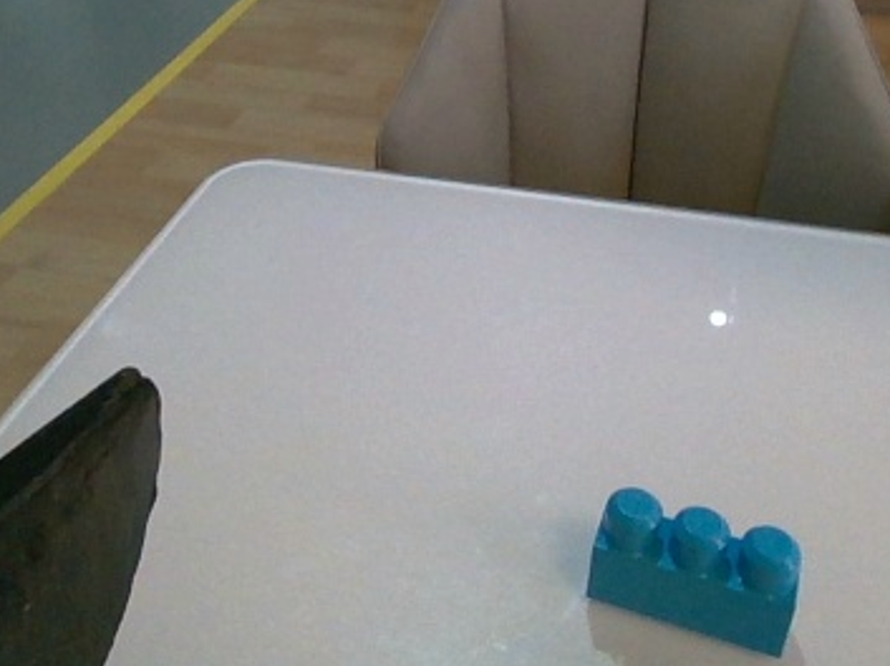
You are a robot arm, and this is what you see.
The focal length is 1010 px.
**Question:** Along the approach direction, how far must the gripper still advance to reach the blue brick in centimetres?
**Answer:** Around 22.9 cm forward.

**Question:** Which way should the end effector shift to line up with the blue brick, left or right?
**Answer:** Right!

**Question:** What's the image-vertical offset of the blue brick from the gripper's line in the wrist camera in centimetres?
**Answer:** Estimate: 30.4 cm down.

